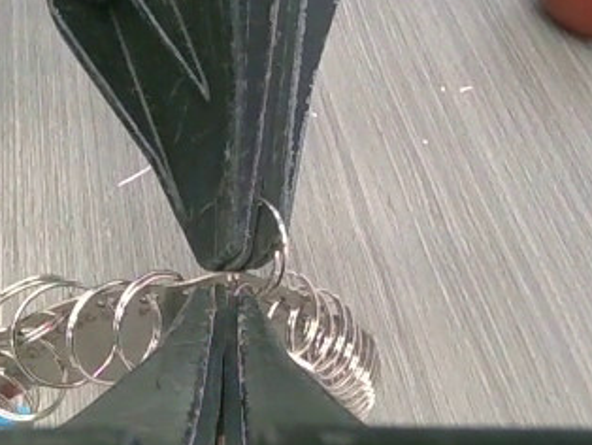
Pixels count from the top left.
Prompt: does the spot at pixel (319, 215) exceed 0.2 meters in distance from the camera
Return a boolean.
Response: True

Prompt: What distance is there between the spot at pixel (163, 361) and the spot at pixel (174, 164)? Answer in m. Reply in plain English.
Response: Straight-line distance, the spot at pixel (163, 361) to the spot at pixel (174, 164): 0.071 meters.

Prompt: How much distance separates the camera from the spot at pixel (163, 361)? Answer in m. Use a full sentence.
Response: In this image, the depth of the spot at pixel (163, 361) is roughly 0.103 meters.

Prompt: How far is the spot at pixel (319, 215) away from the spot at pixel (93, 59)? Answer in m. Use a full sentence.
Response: A string stretched from the spot at pixel (319, 215) to the spot at pixel (93, 59) would measure 0.259 meters.

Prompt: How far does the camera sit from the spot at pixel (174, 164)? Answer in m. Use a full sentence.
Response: The distance between the lens and the spot at pixel (174, 164) is 0.165 meters.

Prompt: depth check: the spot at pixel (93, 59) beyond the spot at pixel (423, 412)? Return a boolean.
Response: False

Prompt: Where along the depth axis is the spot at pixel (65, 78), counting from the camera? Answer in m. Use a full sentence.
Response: The distance between the lens and the spot at pixel (65, 78) is 0.434 meters.

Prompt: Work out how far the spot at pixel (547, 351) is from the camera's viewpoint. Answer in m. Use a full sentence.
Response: The range from the camera to the spot at pixel (547, 351) is 0.400 meters.

